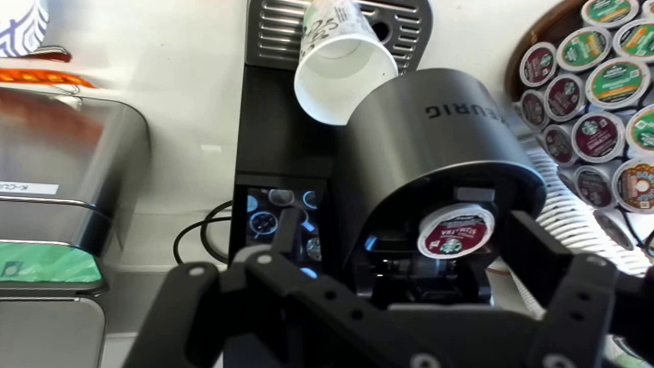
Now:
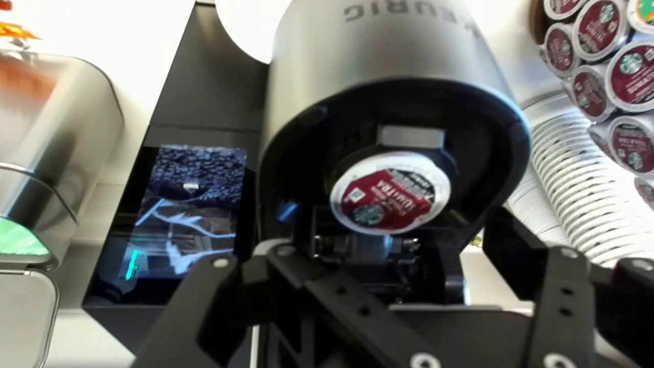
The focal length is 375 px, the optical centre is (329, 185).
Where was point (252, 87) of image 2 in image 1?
[306, 139]
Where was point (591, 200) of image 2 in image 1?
[557, 225]
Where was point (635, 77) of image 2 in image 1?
[593, 138]
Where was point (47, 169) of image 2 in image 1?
[105, 203]
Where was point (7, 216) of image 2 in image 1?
[78, 246]
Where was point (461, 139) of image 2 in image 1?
[500, 194]
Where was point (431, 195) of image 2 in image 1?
[484, 231]
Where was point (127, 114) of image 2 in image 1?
[156, 150]
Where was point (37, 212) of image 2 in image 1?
[101, 242]
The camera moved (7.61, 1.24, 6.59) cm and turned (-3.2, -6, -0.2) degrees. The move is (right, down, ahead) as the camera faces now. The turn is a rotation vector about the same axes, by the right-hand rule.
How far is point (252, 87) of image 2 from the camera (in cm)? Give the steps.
In image 1: (306, 139)
Lens distortion: small
Corrected for the turn = (306, 139) rotated by (3.2, 6, 0.2) degrees = (345, 118)
Shift in x = 345 - 252 = 93 px
Pixels from centre = 345 - 329 = 16 px
Depth = (focal length · move right - pixels from centre · move ahead) / shift = (375 · 7.61 - 16 · 6.59) / 93 = (2853.75 - 105.44) / 93 = 2748.31 / 93 = 29.6 cm
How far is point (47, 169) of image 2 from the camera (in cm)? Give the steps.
In image 1: (105, 203)
Lens distortion: small
Corrected for the turn = (105, 203) rotated by (3.2, 6, 0.2) degrees = (155, 181)
Shift in x = 155 - 47 = 108 px
Pixels from centre = 155 - 329 = -174 px
Depth = (focal length · move right - pixels from centre · move ahead) / shift = (375 · 7.61 - (-174) · 6.59) / 108 = (2853.75 - (-1146.66)) / 108 = 4000.41 / 108 = 37.0 cm
